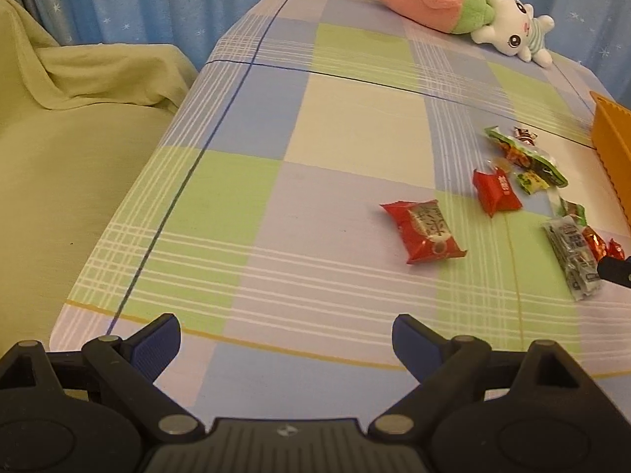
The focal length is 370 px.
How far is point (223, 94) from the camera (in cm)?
40.1
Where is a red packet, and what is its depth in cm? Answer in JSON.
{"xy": [425, 231], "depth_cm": 26.2}
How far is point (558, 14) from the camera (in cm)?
60.7
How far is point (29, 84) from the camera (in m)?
0.86
